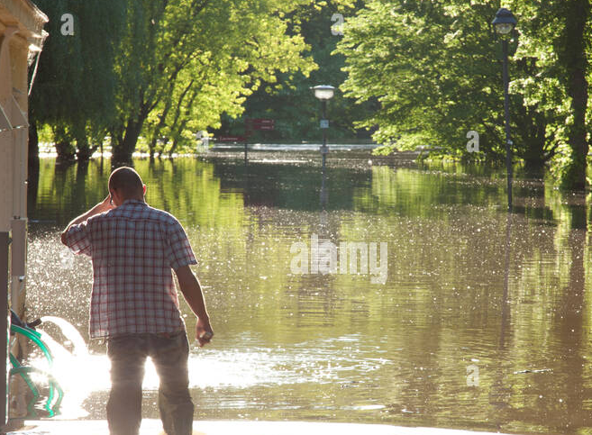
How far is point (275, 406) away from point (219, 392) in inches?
29.1

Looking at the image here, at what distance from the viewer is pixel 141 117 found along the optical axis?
50031mm

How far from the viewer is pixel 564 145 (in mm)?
39795

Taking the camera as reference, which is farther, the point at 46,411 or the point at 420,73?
the point at 420,73

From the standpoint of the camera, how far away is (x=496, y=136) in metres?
53.1

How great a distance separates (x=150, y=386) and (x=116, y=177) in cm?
336

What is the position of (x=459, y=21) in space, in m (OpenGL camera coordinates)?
(5.63, 6.77, -51.58)

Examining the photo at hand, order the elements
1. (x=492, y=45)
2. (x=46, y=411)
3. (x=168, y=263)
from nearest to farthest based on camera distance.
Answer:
(x=168, y=263), (x=46, y=411), (x=492, y=45)

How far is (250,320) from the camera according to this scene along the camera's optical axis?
1454cm

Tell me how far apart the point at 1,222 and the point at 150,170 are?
1532 inches

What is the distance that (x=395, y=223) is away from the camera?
26731 mm

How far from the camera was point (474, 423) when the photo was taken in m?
9.57

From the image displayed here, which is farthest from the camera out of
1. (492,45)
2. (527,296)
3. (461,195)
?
(492,45)

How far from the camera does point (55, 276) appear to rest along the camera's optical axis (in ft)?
60.5

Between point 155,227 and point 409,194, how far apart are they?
28.2 metres

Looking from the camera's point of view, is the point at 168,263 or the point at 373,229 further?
the point at 373,229

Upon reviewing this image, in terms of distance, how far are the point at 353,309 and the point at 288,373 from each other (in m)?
3.92

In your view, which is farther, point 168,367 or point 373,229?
point 373,229

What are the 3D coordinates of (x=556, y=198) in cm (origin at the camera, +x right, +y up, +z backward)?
(623, 46, -3548)

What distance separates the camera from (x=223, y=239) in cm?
2329

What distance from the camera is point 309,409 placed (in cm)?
1012

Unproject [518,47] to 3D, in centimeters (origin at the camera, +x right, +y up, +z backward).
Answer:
(730, 558, -4889)

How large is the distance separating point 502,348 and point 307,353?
1.74 metres
